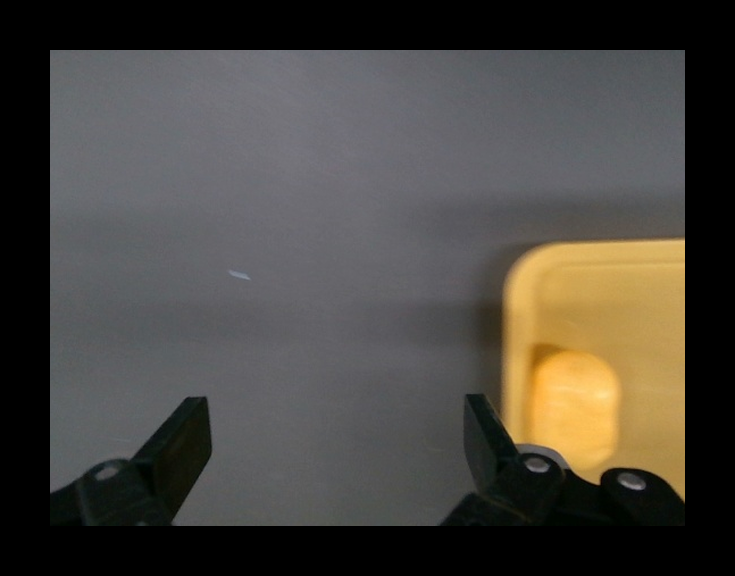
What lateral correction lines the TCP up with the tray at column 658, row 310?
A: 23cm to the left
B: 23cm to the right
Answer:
B
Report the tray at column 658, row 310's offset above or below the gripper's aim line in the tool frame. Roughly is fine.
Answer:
1cm up
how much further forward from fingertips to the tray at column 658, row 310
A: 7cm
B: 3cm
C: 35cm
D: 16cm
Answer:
D
